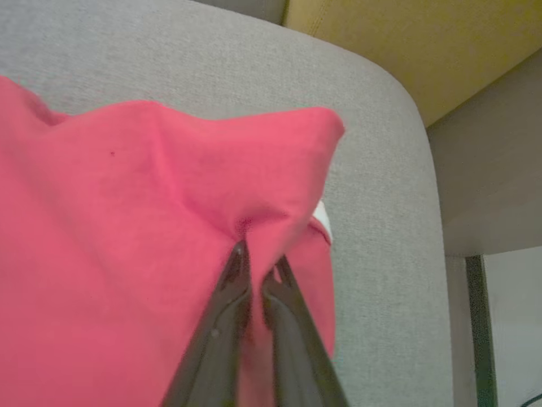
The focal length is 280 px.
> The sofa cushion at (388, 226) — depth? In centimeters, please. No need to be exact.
approximately 24 cm
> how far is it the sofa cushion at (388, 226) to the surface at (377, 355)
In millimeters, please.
approximately 102 mm
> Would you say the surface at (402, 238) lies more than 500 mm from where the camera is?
no
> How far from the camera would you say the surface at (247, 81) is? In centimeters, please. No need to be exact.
approximately 24 cm
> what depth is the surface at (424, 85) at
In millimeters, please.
approximately 404 mm
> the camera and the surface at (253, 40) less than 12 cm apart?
no
